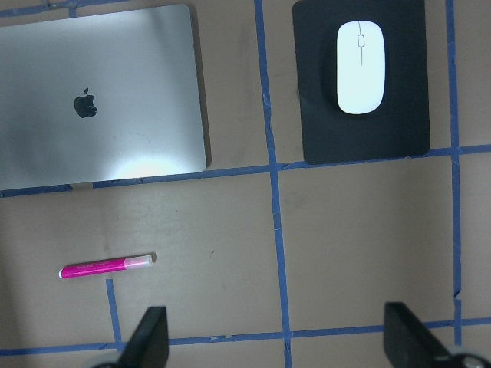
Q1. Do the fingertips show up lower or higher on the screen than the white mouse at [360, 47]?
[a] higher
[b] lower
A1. b

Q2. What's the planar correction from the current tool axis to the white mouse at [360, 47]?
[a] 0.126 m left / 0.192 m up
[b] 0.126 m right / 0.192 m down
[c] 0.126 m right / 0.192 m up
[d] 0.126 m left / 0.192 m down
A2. c

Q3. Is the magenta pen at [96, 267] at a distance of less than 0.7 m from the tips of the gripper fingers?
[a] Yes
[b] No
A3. a

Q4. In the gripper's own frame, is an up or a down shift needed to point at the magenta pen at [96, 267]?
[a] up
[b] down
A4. b

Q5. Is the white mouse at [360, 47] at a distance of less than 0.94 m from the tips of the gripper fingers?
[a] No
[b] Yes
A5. b

